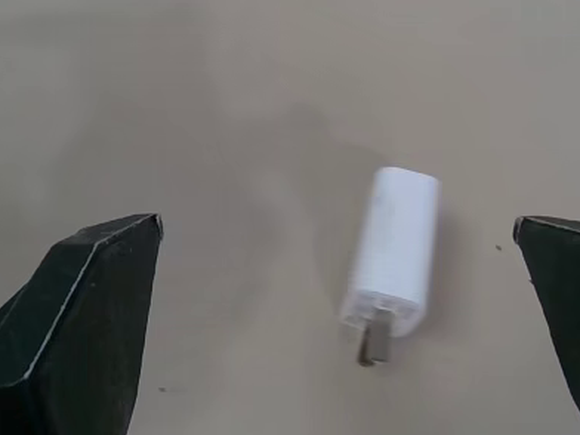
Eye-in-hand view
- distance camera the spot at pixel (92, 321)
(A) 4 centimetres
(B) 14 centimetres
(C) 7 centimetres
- (C) 7 centimetres
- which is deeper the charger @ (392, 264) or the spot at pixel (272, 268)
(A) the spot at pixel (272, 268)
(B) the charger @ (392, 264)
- (A) the spot at pixel (272, 268)
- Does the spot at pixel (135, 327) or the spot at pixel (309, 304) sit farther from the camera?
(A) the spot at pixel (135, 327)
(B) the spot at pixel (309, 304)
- (B) the spot at pixel (309, 304)
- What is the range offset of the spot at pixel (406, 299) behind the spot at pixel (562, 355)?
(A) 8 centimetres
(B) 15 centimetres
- (A) 8 centimetres
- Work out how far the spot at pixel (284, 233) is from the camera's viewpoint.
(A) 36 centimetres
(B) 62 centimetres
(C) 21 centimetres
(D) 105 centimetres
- (C) 21 centimetres
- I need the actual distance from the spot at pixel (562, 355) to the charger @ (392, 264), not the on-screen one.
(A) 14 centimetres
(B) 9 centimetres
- (B) 9 centimetres
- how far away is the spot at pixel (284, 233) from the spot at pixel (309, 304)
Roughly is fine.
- 3 centimetres
